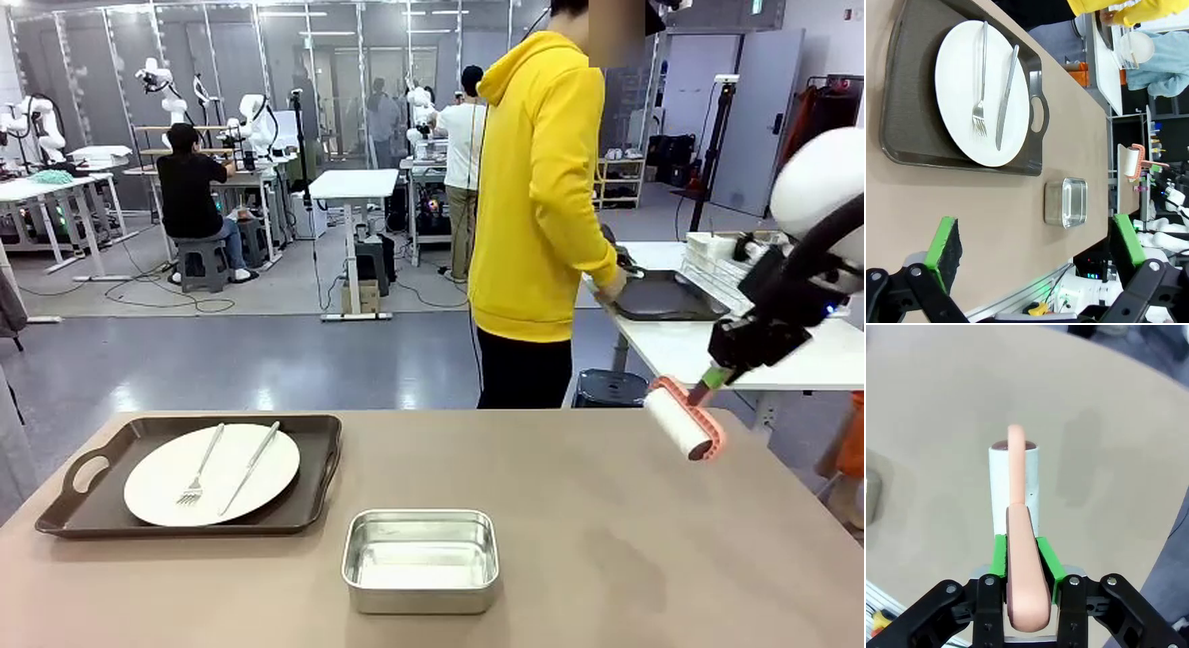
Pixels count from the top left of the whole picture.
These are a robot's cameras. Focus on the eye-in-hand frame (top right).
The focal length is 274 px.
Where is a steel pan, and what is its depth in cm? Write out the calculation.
Position in the image: (1065, 203)
Endpoints: (1065, 178), (1065, 228)
Span in the image = 228 − 178 = 50 px
Physical span ≈ 12.1 cm
Distance from the camera = focal length × physical span ÷ span in the image = 274 × 12.1 ÷ 50 = 66.3 cm
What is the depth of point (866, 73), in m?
0.28
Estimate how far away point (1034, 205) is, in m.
0.62
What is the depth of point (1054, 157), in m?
0.73
